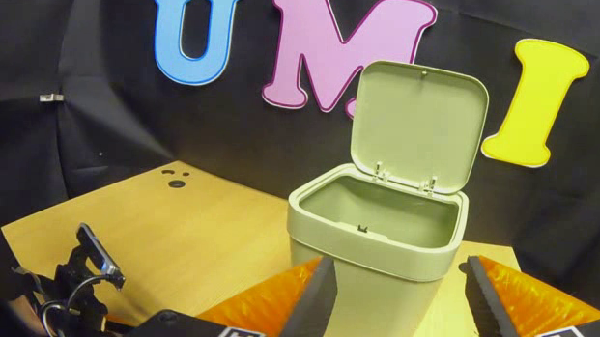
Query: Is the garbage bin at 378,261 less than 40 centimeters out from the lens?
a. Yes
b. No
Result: a
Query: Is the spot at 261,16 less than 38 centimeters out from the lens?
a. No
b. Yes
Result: a
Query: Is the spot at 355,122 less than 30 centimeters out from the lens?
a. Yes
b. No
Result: b
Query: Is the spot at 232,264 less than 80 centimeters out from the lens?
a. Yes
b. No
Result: a
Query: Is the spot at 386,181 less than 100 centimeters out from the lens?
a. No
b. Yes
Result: b
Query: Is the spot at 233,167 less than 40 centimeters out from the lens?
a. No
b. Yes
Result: a
